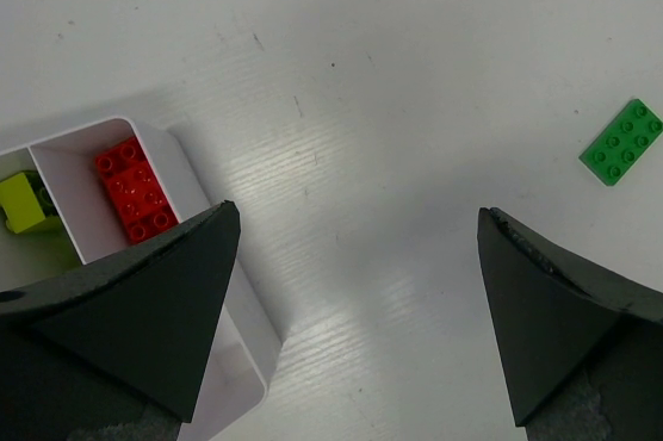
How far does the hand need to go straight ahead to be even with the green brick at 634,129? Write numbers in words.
One hundred sixty-three millimetres.
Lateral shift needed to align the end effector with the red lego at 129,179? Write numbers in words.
Left by one hundred fifty millimetres.
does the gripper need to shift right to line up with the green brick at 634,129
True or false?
True.
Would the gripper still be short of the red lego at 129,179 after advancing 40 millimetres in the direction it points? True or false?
True.
